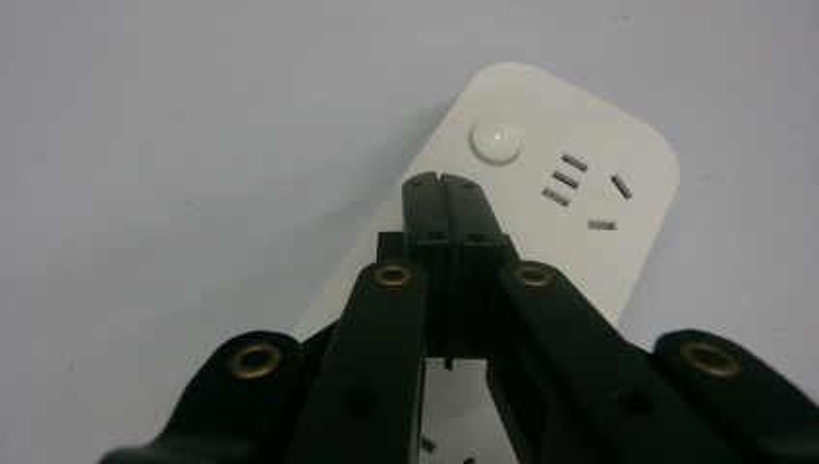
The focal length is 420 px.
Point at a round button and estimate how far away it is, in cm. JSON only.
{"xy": [495, 136], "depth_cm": 12.2}
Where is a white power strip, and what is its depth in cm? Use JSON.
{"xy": [572, 167], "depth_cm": 12.1}
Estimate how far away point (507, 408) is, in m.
0.075
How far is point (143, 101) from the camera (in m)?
0.159
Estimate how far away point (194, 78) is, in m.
0.163
